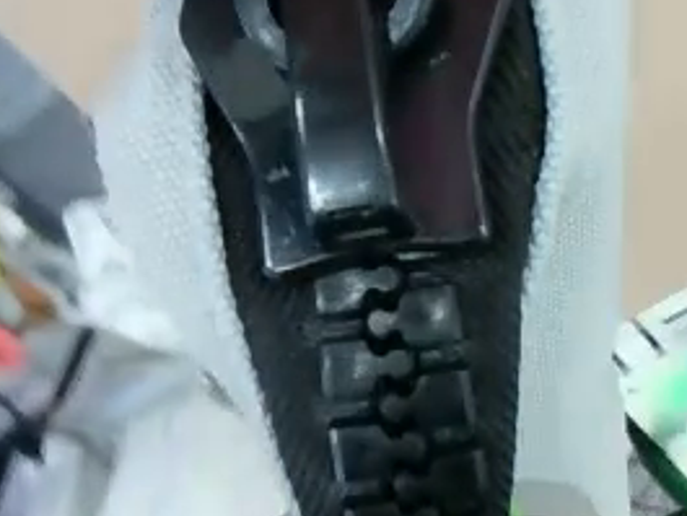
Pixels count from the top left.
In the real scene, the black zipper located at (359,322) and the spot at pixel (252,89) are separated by one inch, point to point.
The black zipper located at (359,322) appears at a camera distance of three inches.
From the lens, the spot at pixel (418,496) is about three inches away.
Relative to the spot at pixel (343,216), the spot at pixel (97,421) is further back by seventy-two inches.
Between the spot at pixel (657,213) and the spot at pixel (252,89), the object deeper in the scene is the spot at pixel (657,213).
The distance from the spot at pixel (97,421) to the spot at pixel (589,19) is seventy-six inches.
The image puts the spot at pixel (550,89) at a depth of four inches.
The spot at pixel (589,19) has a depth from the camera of four inches.
